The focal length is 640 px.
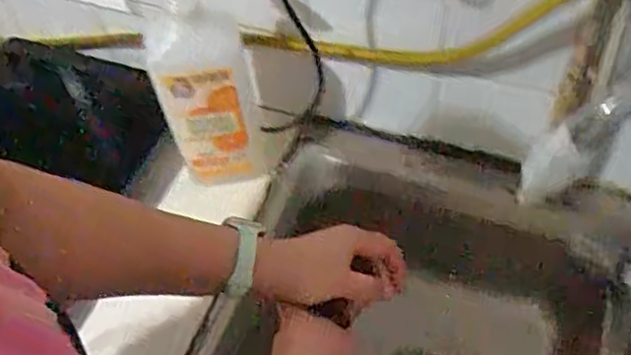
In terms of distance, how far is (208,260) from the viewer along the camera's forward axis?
52.8 centimetres

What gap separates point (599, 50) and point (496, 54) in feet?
0.32

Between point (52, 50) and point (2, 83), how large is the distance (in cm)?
10.0

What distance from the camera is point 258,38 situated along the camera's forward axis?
732mm

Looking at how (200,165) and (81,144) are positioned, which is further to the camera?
(81,144)

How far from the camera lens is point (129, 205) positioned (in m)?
0.51

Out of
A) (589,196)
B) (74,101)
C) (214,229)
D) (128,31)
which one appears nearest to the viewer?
(214,229)

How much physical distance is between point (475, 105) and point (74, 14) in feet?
1.74

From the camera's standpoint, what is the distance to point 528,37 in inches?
23.37

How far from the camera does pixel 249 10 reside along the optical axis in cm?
71.1

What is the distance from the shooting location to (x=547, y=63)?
2.137 feet

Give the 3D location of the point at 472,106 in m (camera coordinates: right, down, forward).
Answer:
(0.182, -0.083, 0.739)

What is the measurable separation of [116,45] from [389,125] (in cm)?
36.7

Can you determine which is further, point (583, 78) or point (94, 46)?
point (94, 46)

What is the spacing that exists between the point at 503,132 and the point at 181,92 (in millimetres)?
370

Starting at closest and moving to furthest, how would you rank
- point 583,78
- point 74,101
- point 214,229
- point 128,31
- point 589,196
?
point 214,229
point 583,78
point 589,196
point 128,31
point 74,101

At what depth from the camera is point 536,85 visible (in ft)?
2.23

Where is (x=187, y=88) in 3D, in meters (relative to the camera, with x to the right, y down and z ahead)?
(-0.130, -0.090, 0.662)

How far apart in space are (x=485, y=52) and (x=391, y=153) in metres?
0.22

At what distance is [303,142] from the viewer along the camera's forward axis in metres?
0.81

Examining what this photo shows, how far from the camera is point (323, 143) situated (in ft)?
2.65

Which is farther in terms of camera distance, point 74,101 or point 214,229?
point 74,101

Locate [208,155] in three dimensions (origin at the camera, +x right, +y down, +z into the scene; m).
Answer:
(-0.125, -0.026, 0.762)
